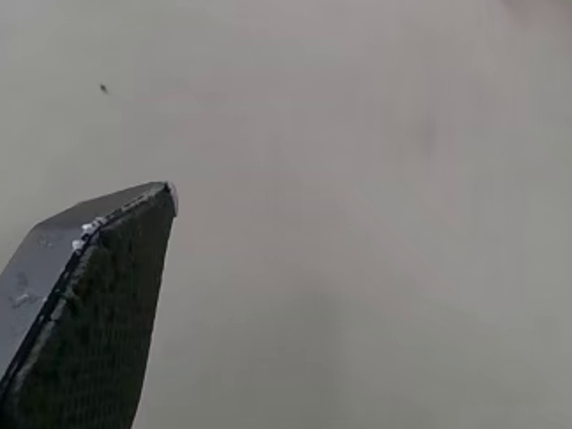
- nearer the camera, the surface at (322, 334) or the surface at (392, 50): the surface at (322, 334)
- viewer distance to the surface at (322, 131): 14.0 cm
- depth to the surface at (376, 37): 15.7 cm
- depth of the surface at (493, 253): 14.7 cm
- Distance (the surface at (376, 37), the surface at (392, 50)): 0.5 cm
